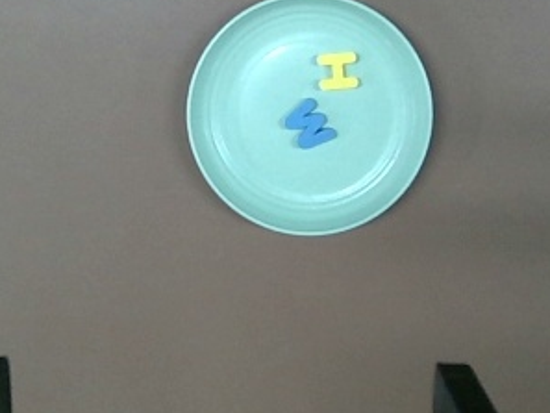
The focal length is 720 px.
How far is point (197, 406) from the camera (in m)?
0.659
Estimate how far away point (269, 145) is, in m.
0.609
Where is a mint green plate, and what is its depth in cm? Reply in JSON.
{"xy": [256, 73], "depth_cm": 60.1}
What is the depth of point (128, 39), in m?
0.612
